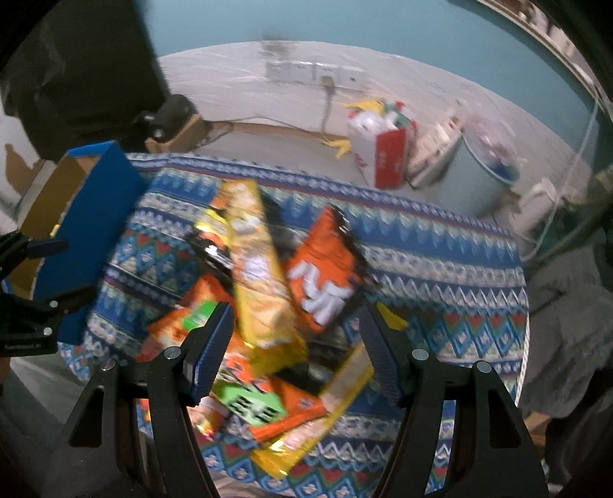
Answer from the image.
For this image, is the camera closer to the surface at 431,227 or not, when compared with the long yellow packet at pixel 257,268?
no
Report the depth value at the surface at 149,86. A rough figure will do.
~67 cm
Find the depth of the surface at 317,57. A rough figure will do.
~57 cm
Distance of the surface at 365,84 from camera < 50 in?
yes
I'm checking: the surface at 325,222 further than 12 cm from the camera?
yes
